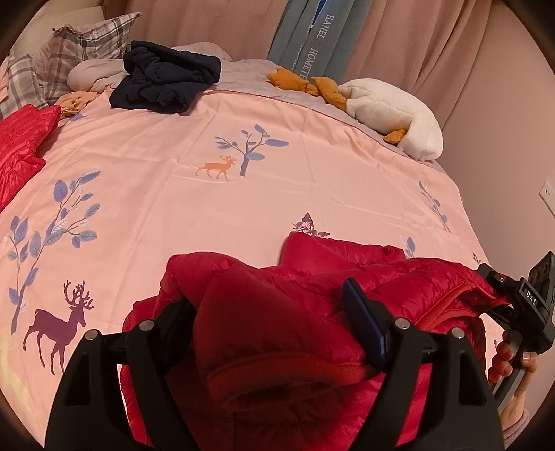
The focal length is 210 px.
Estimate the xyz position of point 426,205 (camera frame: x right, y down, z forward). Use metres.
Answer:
(0.456, -0.061, 0.525)

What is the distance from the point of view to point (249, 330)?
0.239 ft

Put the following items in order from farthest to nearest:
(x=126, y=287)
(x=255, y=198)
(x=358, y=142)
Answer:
(x=358, y=142), (x=255, y=198), (x=126, y=287)

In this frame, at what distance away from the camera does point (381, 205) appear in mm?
434

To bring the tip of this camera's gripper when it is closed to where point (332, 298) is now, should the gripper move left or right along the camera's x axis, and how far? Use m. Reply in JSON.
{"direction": "right", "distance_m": 0.034}

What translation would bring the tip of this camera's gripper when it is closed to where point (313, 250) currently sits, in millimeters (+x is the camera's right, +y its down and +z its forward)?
(43, -7, 111)

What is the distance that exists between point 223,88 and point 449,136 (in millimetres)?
1519

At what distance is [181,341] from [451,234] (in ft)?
2.23

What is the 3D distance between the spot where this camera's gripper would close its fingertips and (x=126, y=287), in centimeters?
16.3

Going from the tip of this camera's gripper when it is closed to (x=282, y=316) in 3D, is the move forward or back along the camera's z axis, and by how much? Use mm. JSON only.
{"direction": "back", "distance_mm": 49}

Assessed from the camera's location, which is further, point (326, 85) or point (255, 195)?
point (326, 85)

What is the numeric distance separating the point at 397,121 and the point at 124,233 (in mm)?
844

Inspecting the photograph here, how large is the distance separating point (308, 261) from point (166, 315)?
173 millimetres

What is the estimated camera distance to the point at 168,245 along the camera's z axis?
0.23m

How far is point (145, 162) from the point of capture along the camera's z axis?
12.04 inches

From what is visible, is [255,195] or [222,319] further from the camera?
[255,195]

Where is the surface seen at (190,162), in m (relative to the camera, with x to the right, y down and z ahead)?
(-0.146, -0.108, 0.338)

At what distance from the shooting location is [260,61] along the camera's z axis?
92.5 cm

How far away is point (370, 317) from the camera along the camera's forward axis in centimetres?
7.9

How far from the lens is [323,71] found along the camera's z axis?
1.01 m

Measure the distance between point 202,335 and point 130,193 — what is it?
27.2 cm

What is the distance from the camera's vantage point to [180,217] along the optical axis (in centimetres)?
26.0

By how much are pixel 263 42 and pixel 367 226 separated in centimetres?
117.3

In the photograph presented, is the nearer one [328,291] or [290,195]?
[328,291]

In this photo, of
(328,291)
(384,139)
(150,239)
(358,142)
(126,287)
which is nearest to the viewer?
(328,291)

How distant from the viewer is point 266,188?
34.9 centimetres

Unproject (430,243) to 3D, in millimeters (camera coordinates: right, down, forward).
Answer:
(361, 40, 403)
